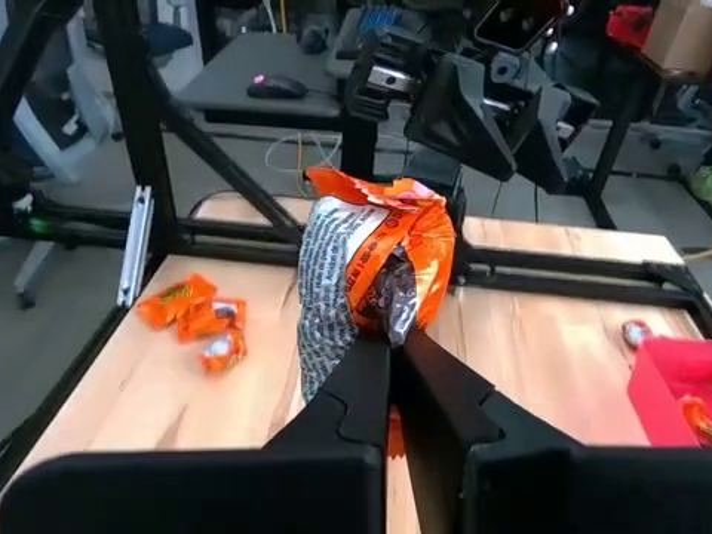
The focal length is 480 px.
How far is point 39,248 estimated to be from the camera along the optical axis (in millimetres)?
1838

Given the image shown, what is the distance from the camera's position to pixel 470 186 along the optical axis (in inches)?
103.63

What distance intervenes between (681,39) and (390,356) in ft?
7.639

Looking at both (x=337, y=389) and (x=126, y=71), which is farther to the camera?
(x=126, y=71)

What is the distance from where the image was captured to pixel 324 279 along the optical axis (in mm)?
111

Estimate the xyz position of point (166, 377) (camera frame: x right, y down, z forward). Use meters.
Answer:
(-0.204, 0.119, 0.515)

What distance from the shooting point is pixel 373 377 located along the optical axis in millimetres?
79

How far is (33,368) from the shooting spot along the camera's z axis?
59.40 inches

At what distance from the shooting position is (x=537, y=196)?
257.5cm

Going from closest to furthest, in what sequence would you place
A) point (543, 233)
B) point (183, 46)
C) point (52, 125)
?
point (543, 233) → point (52, 125) → point (183, 46)

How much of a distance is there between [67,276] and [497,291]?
5.890ft

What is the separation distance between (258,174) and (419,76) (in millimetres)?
2420

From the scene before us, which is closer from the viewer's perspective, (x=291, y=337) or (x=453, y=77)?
(x=453, y=77)

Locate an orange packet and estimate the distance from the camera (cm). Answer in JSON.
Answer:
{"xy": [374, 267], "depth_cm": 10.6}

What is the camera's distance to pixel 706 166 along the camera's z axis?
274.1cm

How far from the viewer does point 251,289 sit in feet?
2.090

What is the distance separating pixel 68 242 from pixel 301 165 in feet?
6.930

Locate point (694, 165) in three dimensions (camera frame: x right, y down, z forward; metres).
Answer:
(2.045, -0.612, 2.884)
